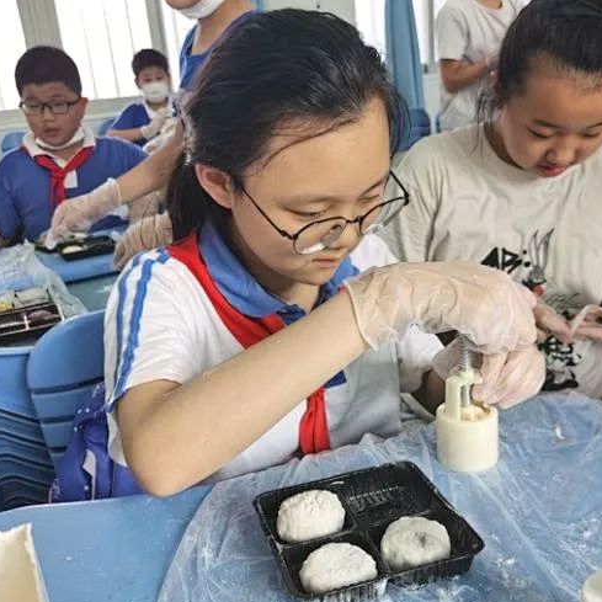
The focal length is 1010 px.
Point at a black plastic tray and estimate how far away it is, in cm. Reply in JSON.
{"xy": [367, 531], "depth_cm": 85.9}
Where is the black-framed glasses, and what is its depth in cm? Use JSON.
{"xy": [339, 223], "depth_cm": 97.3}
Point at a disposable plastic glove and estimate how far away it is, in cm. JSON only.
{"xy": [443, 304], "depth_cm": 94.3}
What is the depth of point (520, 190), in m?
1.350
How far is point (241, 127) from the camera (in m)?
0.956
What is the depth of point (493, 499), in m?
0.906
